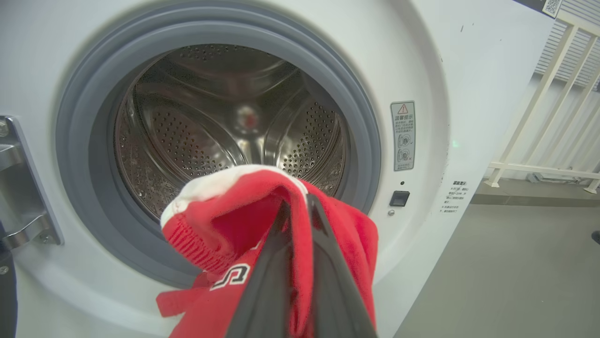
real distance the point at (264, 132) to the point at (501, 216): 1635 millimetres
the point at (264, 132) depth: 571 millimetres
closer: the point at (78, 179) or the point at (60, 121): the point at (60, 121)
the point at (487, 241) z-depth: 1153 millimetres
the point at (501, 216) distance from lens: 1392 millimetres
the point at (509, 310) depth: 780 millimetres
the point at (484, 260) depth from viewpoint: 1006 millimetres
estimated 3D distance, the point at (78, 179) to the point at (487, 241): 1557 millimetres
